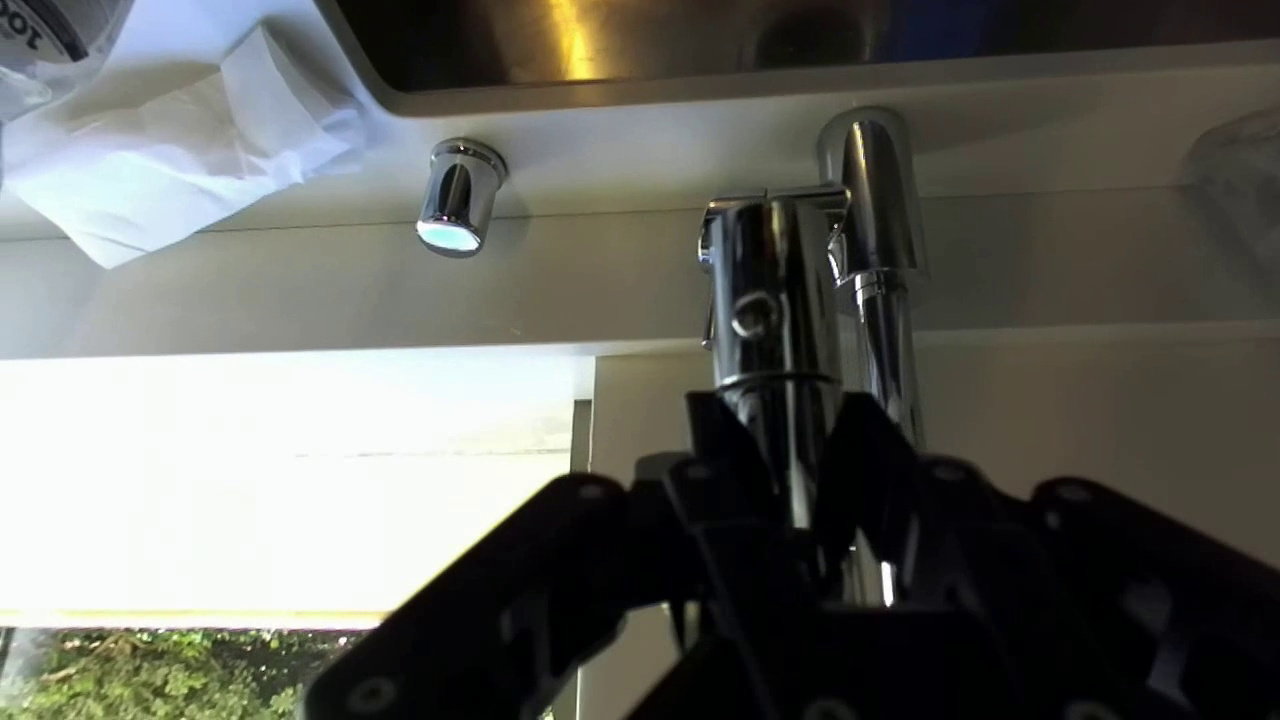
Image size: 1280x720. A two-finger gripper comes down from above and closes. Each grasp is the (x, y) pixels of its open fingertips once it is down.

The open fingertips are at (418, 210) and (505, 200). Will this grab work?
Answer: Yes

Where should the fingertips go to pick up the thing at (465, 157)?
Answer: [[406, 188], [509, 210]]

